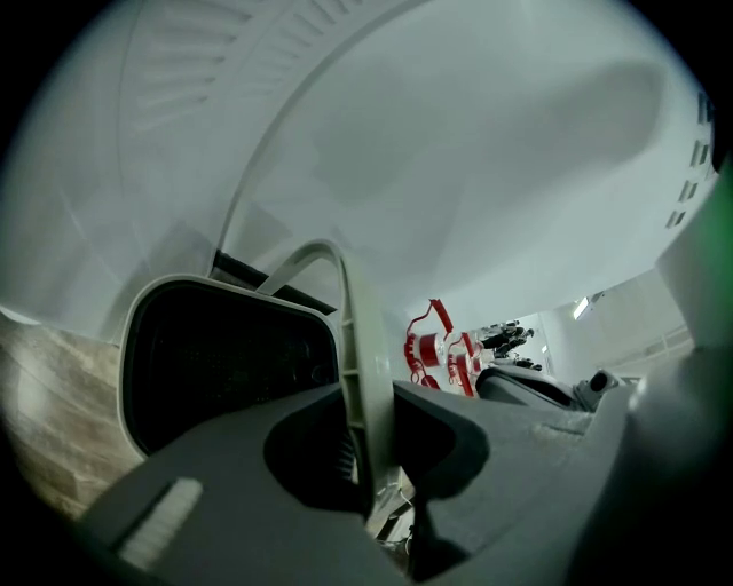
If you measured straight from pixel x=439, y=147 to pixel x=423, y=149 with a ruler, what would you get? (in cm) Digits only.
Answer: 2.3
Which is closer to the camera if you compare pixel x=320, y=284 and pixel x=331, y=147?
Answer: pixel x=331, y=147
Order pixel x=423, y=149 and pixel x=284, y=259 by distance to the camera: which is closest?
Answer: pixel x=423, y=149
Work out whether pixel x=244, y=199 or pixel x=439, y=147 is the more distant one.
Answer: pixel x=244, y=199
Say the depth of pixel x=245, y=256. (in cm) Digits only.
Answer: 39.7
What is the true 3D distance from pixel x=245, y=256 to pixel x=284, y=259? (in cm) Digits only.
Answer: 11.4
